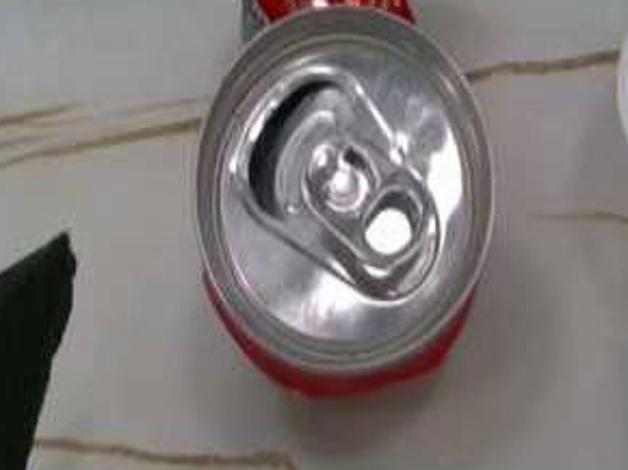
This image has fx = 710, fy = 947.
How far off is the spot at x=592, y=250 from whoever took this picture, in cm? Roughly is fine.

14 cm.

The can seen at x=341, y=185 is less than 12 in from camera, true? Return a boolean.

True

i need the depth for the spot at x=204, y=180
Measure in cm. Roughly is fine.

12 cm.

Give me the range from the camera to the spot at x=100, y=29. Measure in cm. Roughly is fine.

25 cm.

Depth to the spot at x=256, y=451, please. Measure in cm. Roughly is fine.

14 cm.

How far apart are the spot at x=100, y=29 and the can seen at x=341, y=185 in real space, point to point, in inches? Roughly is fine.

6 in.

